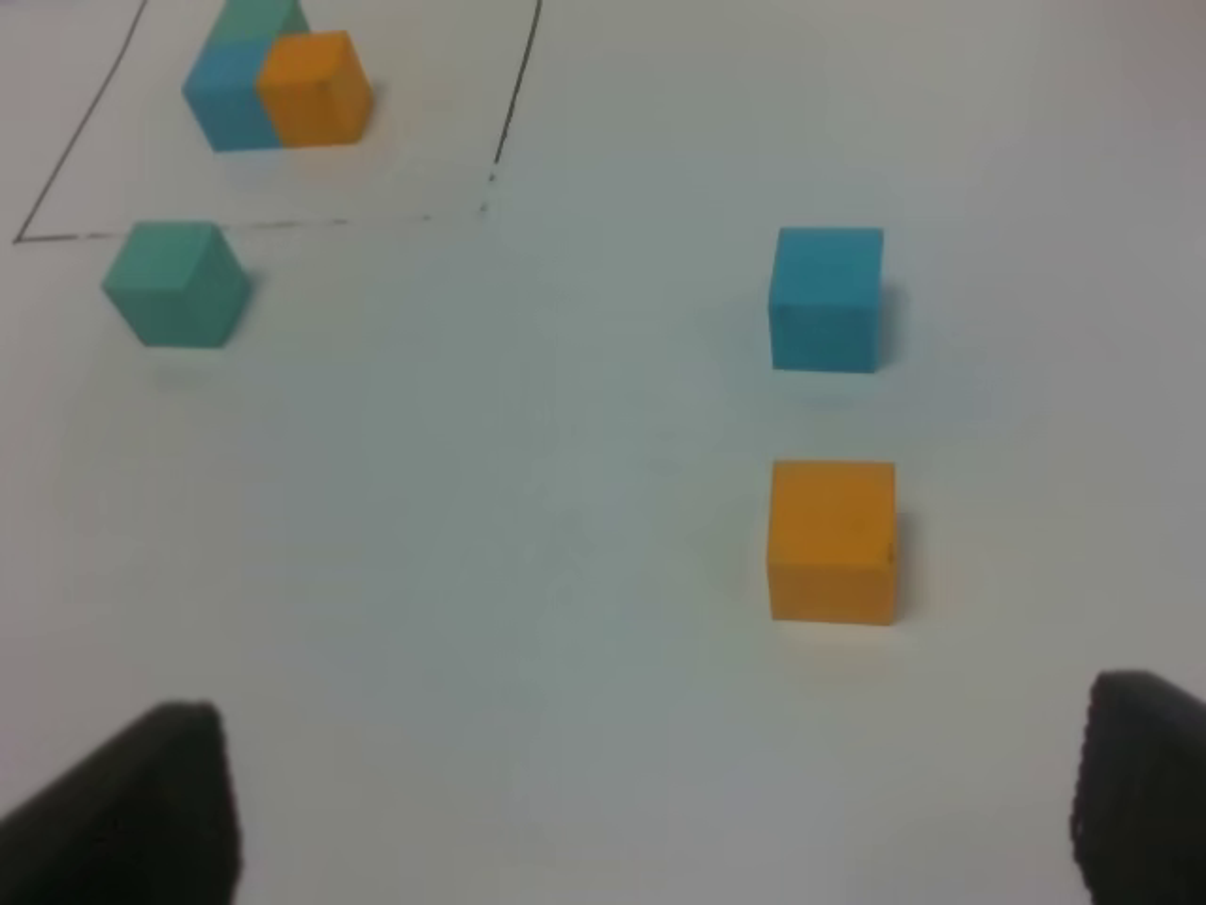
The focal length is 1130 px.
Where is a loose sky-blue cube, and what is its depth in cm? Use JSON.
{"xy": [828, 300], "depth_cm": 40.7}
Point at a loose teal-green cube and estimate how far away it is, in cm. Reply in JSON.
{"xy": [176, 283], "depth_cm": 46.4}
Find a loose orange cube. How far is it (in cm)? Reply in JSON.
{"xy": [830, 540], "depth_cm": 35.2}
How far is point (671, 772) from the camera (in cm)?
34.9
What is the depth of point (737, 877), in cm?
32.7
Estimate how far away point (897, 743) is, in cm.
34.3
